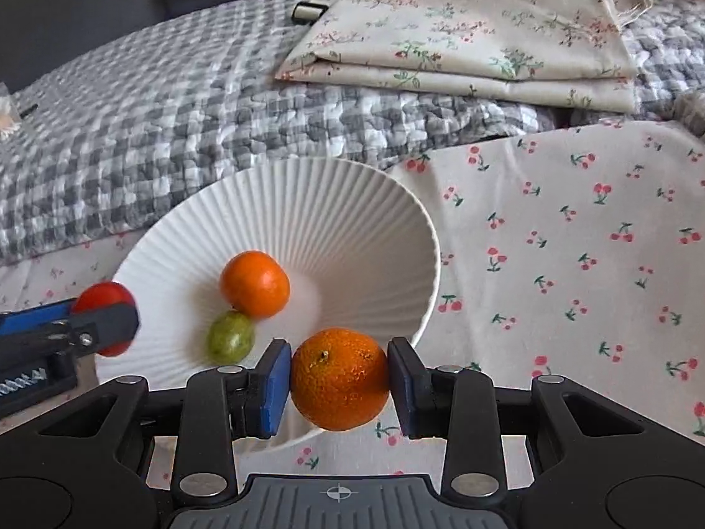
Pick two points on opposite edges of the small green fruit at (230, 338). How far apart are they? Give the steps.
True size ≈ 2.9 cm
Endpoints: (206, 338), (255, 338)
Size in the image = 255 − 206 = 49 px
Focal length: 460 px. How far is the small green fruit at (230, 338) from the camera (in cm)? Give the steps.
Depth = focal length × true size ÷ size in the image = 460 × 2.9 ÷ 49 = 27.2 cm
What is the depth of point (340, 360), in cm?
12.4
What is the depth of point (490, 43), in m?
0.372
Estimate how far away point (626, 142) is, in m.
0.282
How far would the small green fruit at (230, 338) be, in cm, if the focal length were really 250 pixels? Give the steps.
Depth = focal length × true size ÷ size in the image = 250 × 2.9 ÷ 49 = 14.8 cm
